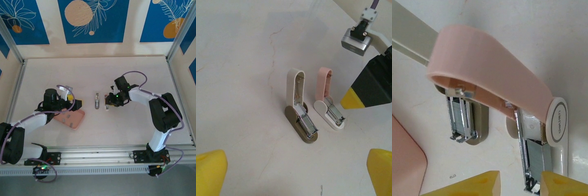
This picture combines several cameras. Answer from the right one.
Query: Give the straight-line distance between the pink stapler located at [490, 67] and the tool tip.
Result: 2.3 in
